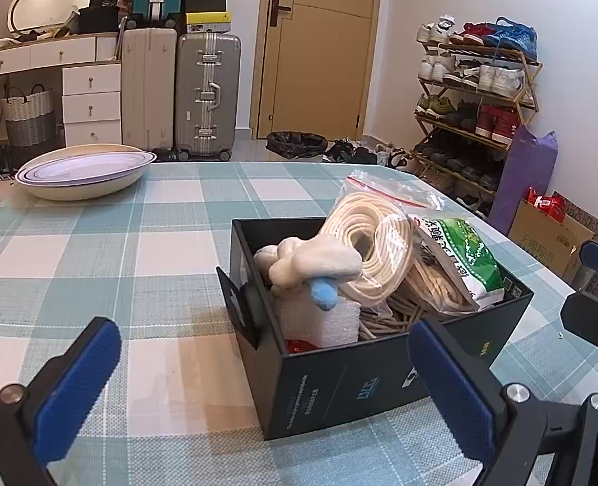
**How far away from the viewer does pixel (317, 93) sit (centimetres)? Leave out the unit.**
241.3

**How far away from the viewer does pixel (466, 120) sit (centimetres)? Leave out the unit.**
148.5

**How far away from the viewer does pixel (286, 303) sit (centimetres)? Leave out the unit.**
18.6

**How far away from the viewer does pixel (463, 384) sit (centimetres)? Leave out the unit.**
7.7

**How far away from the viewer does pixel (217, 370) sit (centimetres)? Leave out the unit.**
20.2

